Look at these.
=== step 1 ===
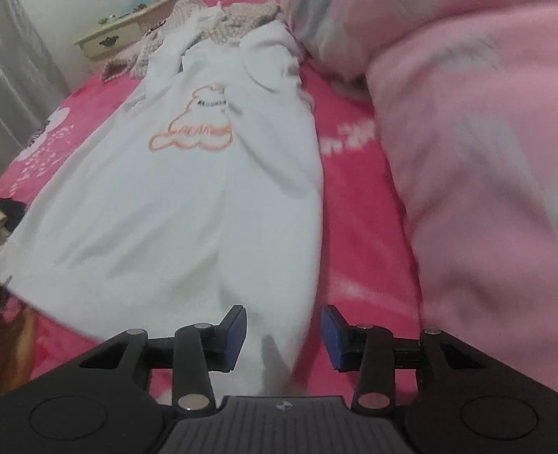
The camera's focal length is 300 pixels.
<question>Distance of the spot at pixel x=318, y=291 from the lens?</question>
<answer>0.235 metres</answer>
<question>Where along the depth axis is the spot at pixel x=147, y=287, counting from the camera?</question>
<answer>0.279 metres</answer>
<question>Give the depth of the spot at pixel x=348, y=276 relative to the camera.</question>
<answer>0.238 metres</answer>
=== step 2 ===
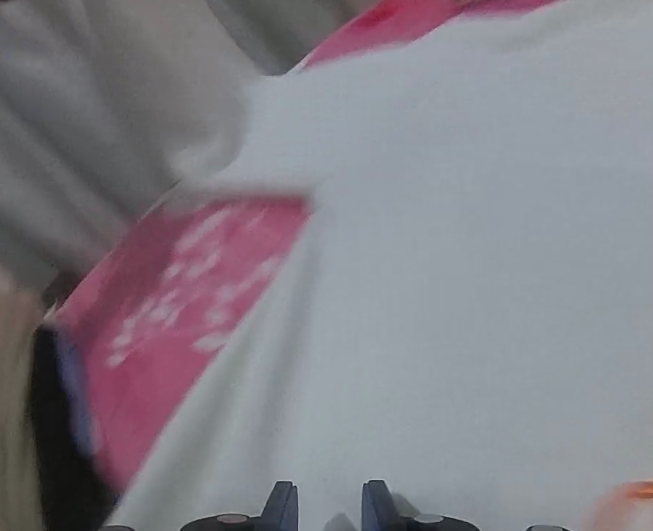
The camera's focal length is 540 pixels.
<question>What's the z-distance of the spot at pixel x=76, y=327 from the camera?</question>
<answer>0.412 metres</answer>
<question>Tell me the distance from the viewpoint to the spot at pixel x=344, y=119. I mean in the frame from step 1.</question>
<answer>0.362 metres</answer>
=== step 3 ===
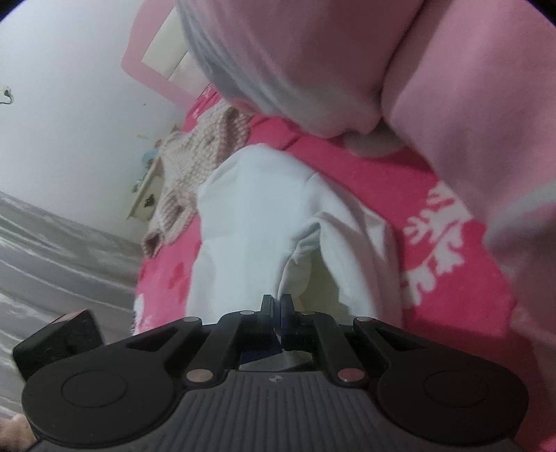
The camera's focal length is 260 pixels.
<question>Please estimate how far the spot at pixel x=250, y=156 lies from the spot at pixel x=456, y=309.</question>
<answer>0.268 metres</answer>
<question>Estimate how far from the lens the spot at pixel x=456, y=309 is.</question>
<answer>0.119 metres</answer>
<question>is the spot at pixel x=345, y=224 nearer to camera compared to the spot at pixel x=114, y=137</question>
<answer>yes</answer>
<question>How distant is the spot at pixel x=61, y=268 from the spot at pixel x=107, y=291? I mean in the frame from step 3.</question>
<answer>0.327 metres</answer>
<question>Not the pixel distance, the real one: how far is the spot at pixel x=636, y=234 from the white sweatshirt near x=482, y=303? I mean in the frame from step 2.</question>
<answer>0.068 metres</answer>
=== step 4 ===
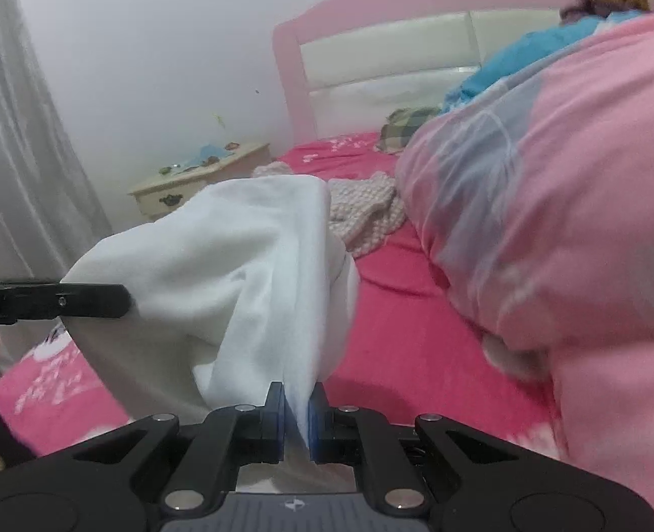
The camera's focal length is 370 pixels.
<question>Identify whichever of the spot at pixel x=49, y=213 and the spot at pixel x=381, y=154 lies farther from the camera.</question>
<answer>the spot at pixel x=49, y=213</answer>
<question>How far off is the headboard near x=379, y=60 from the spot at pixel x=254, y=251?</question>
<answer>1.205 metres</answer>
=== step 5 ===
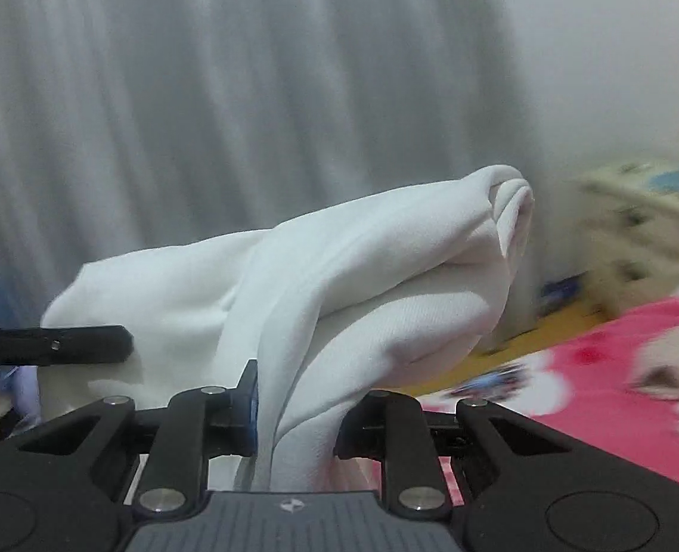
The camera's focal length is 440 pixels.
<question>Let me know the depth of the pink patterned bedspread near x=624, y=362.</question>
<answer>0.609 metres</answer>
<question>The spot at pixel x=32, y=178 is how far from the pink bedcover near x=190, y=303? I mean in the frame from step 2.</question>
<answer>1.023 metres</answer>
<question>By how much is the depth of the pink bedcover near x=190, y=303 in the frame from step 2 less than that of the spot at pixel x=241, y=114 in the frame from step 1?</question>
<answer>0.053 metres</answer>
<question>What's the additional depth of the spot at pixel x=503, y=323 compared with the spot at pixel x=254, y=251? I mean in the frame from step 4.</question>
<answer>0.126 metres</answer>
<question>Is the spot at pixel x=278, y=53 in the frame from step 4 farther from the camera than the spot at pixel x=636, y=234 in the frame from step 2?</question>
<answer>yes</answer>
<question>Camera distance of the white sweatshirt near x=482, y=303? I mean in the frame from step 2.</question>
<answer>0.205 metres</answer>
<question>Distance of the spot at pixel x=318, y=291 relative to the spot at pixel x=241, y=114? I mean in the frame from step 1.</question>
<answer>0.262 metres</answer>
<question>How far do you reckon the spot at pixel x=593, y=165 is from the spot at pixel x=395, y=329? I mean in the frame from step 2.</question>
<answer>0.116 metres</answer>
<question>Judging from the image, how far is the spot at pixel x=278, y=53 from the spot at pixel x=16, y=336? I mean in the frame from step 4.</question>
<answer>1.502 metres</answer>
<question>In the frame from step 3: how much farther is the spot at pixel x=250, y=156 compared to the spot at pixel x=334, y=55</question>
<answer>0.223 metres</answer>
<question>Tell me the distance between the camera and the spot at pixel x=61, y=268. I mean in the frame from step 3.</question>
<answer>1.101 metres</answer>
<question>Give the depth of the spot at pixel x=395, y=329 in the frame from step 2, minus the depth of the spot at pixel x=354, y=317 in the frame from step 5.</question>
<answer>0.115 metres</answer>
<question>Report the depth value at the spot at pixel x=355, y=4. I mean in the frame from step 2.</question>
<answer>1.386 metres</answer>
